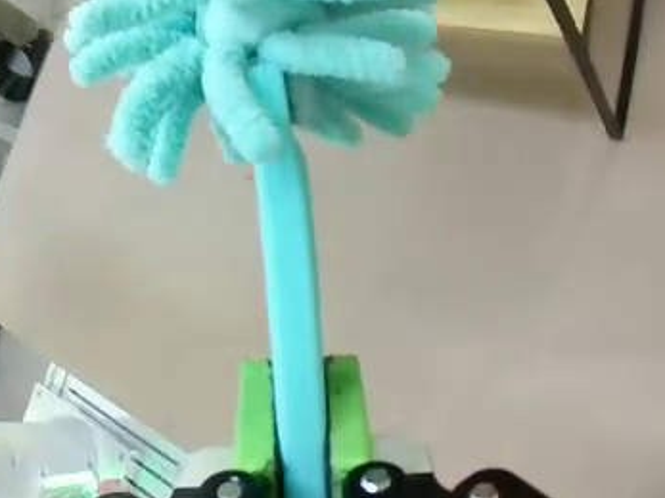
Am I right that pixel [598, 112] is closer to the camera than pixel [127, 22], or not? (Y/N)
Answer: N
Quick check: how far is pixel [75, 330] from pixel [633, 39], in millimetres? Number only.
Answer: 642
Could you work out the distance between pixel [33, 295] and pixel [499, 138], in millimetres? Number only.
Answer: 587
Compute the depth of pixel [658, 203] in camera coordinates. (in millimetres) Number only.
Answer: 473
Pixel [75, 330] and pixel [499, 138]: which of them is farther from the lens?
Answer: pixel [75, 330]
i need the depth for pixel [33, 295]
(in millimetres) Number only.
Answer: 809
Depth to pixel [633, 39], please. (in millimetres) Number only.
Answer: 502
